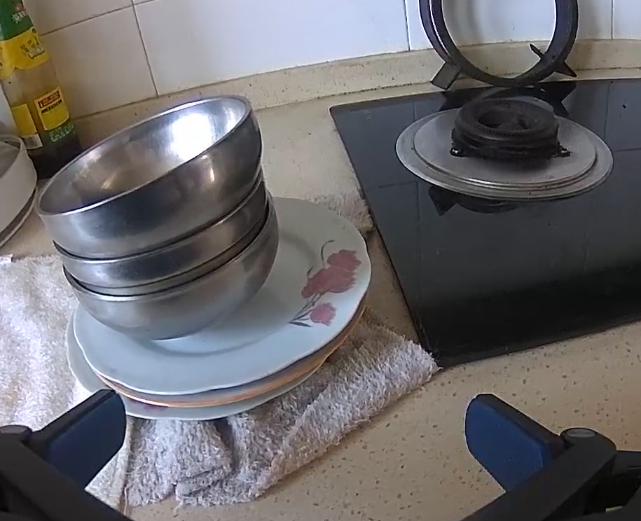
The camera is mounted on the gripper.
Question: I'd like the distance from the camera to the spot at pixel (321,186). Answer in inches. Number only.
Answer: 20.1

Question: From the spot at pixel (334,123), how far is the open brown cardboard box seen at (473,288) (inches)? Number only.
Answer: not in this picture

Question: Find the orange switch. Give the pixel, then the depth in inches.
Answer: no orange switch visible

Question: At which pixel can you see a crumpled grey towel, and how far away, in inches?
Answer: (292,420), 11.5 in

